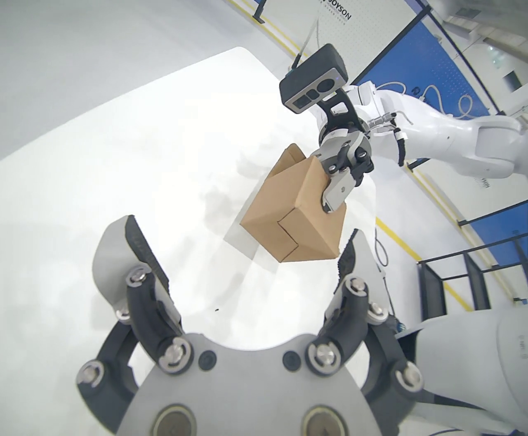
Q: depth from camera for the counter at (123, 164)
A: 249 millimeters
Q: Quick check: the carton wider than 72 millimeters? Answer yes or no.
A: yes
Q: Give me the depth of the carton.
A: 182 millimeters
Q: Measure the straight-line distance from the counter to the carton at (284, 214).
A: 216 millimeters
